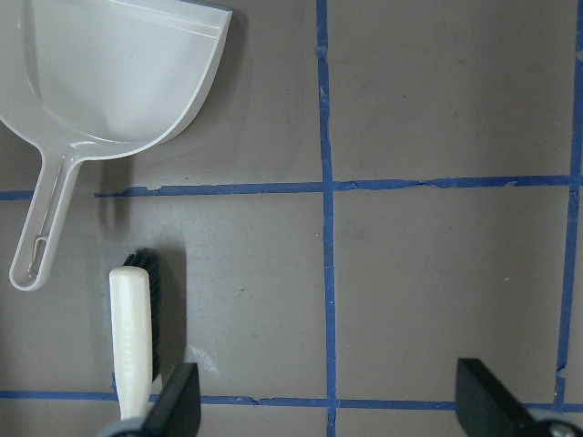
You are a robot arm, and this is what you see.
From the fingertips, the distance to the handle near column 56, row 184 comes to 33.3 centimetres.
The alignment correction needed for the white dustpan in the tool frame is 20.4 centimetres left and 17.0 centimetres up.
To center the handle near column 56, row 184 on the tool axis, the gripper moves 22.9 centimetres left and 6.3 centimetres up.
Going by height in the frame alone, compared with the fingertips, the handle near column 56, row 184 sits higher.
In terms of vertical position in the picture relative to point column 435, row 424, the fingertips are further up.
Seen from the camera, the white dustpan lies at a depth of 43.3 centimetres.
